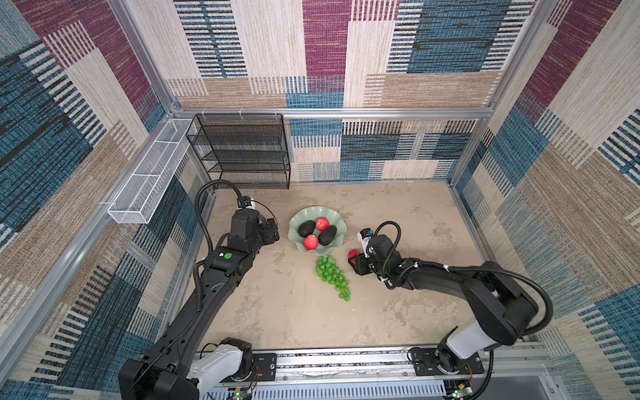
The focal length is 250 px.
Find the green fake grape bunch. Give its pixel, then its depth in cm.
(327, 268), 90.4 cm
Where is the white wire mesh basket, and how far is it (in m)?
(136, 203), 0.712 m
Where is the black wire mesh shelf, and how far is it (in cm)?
(237, 150), 112.6 cm
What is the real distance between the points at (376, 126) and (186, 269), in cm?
96.7
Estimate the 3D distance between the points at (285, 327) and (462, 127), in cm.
103.2
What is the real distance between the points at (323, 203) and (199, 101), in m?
0.633
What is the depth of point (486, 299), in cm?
46.2
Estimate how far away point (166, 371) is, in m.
0.383
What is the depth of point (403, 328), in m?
0.822
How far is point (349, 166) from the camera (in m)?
1.204
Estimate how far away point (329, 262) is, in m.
0.910
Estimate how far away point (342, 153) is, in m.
1.149
